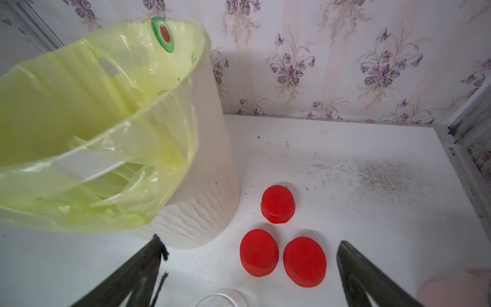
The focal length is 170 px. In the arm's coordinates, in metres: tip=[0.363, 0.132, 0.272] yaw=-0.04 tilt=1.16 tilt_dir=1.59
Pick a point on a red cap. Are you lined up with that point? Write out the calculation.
Red cap: pixel (259, 254)
Spot straight below the gripper: (269, 288)
Error right in the image ≈ -0.012 m
Error up in the image ≈ 0.043 m
Image right, in the arm's axes = (cos(yaw), sin(yaw)) = (cos(-0.04), sin(-0.04)) = (0.999, -0.040)
Image up, in the arm's axes = (-sin(yaw), cos(yaw)) = (0.040, 0.999)
Move = error right × image right + error up × image up = -0.012 × (0.999, -0.040) + 0.043 × (0.040, 0.999) = (-0.010, 0.043) m
Target = tip + move = (0.363, 0.132) + (-0.010, 0.043) = (0.353, 0.175) m
Length of the move = √((-0.010)² + 0.043²) = 0.044 m
Lined up (within 0.02 m)? 0.044 ≥ 0.02, so no
